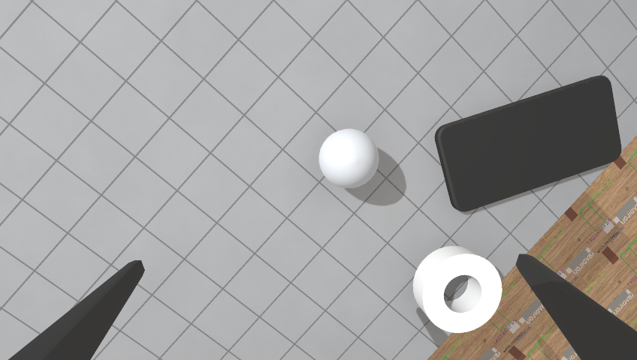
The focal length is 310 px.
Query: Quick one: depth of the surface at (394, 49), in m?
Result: 0.235 m
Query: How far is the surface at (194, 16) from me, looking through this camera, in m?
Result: 0.218 m
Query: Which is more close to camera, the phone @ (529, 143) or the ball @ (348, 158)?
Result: The ball
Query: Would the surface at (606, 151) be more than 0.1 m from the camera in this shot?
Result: Yes
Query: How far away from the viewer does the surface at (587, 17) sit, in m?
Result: 0.246 m
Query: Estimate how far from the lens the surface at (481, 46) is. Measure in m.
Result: 0.241 m
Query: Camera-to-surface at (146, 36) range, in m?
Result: 0.217 m
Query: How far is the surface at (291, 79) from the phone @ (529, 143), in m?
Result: 0.197 m
